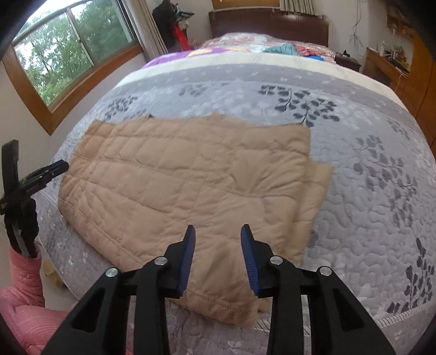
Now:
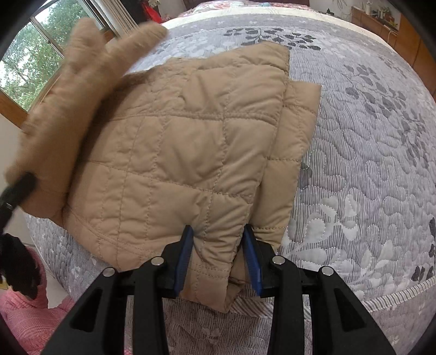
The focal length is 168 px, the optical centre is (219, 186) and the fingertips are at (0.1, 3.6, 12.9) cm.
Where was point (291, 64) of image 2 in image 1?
[314, 139]
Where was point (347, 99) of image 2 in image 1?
[353, 176]
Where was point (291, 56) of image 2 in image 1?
[315, 129]
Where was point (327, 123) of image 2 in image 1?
[334, 198]
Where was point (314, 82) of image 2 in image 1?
[330, 159]
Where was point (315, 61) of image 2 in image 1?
[334, 135]
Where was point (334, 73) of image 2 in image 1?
[347, 148]
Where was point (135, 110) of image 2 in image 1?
[191, 173]
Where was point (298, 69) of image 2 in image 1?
[319, 144]
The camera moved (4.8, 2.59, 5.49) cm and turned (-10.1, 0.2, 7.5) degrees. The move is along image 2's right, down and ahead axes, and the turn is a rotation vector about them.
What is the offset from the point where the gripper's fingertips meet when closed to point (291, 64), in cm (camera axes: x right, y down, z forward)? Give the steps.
Same point in image 1: (314, 139)
Lens distortion: too large to triangulate
Depth by eye ≈ 17.2 cm
Right of the camera ≈ 10.1 cm
Down from the camera ≈ -17.1 cm
From the fingertips = (right, down, depth) - fingertips = (10.1, -17.1, 17.2) - (0.1, 3.6, 12.9) = (10.0, -20.7, 4.3) cm
Between the fingers? no
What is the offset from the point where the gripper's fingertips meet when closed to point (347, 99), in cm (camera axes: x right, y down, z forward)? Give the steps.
Same point in image 1: (353, 176)
Lens distortion: too large to triangulate
Depth by eye ≈ 13.5 cm
Right of the camera ≈ 15.3 cm
Down from the camera ≈ -10.4 cm
From the fingertips = (right, down, depth) - fingertips = (15.3, -10.4, 13.5) - (0.1, 3.6, 12.9) = (15.2, -14.0, 0.6) cm
Between the fingers? no
